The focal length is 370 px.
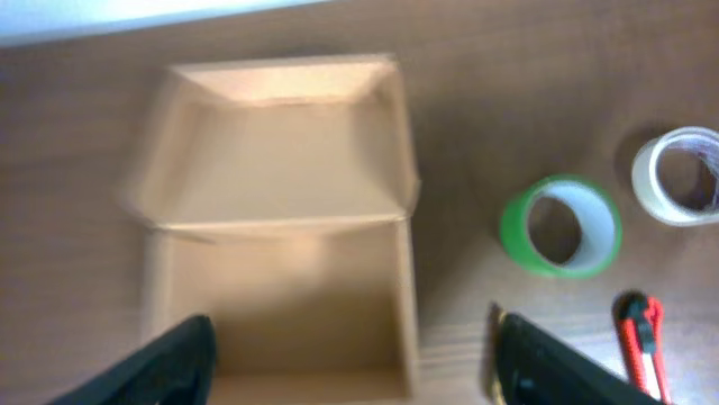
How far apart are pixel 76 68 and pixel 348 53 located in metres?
0.317

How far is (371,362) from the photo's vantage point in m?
0.351

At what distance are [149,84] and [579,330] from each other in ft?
1.722

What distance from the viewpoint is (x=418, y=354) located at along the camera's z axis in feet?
1.158

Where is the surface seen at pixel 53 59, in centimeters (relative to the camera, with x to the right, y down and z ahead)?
(-36.0, -16.9, 42.2)

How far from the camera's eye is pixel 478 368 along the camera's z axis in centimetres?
34.9

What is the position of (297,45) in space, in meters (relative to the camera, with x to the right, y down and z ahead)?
(-0.073, -0.180, 0.415)

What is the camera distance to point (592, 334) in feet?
1.152

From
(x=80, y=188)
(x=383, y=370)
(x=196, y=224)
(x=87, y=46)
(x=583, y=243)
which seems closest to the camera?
(x=196, y=224)

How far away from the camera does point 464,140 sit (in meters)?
0.389

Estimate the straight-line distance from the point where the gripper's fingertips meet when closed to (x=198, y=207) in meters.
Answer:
0.242

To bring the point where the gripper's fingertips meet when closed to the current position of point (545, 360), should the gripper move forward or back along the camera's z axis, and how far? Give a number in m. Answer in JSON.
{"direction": "back", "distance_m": 0.024}

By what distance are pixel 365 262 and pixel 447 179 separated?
122 mm

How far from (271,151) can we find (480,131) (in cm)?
22.0

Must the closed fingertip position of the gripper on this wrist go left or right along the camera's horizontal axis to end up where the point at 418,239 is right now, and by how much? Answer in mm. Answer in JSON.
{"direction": "right", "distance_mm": 60}

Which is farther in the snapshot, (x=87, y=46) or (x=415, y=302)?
(x=87, y=46)

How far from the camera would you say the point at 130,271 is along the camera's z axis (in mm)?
375

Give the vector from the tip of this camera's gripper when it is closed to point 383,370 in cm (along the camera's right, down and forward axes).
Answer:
(2.2, 12.2, 24.4)

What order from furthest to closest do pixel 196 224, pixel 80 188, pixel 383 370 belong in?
pixel 80 188 > pixel 383 370 > pixel 196 224

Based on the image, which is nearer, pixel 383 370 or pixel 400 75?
pixel 383 370

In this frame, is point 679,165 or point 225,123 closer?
point 225,123

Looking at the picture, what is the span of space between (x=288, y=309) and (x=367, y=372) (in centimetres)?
9.8

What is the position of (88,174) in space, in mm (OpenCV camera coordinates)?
(-299, -31, 395)

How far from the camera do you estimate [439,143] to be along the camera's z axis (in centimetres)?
39.0

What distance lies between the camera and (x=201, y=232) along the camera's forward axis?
0.306m

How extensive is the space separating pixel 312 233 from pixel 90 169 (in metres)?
0.264

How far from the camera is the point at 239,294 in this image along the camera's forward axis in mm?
366
